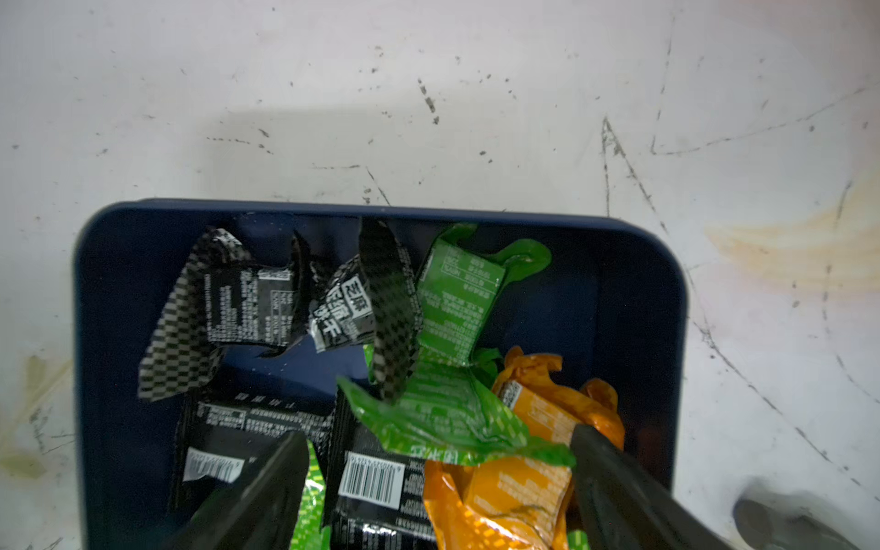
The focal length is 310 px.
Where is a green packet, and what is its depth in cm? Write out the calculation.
Position in the image: (447, 422)
Edges: (449, 462), (464, 368)
Span in the image = √((464 - 449)² + (462 - 368)²) = 95 px
Physical span ≈ 3.3 cm
Distance = focal length × physical span / span in the image = 310 × 3.3 / 95 = 10.8 cm
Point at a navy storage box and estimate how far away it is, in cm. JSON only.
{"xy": [600, 310], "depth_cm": 13.9}
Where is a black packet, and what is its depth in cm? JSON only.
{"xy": [374, 501], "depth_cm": 12.4}
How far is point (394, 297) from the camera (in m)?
0.11
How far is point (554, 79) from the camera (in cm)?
13.7
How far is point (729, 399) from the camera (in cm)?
14.0
